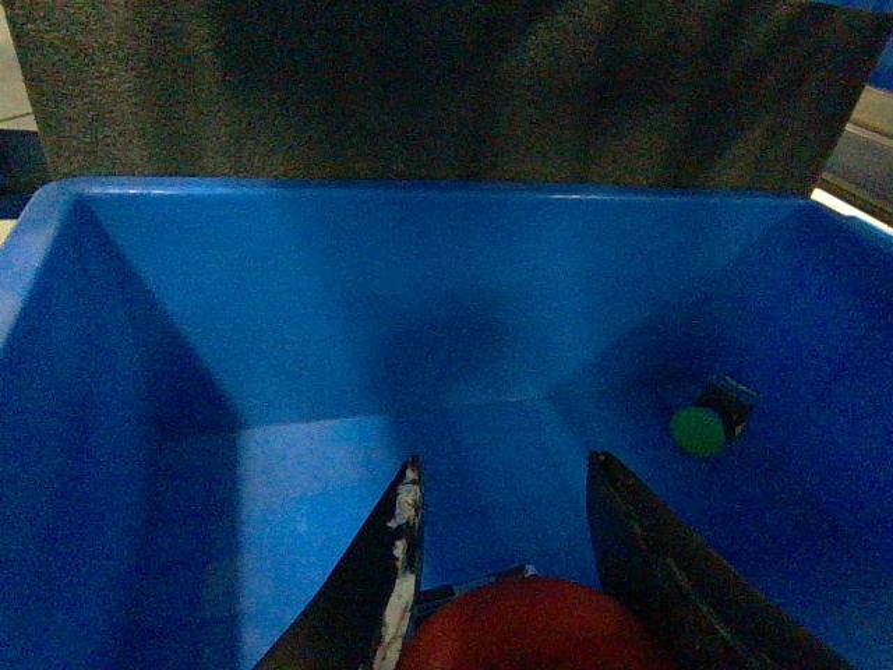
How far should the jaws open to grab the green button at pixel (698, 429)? approx. 3.6 centimetres
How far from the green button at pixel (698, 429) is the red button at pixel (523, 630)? approx. 37.2 centimetres
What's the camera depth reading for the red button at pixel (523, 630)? approx. 6.9 centimetres
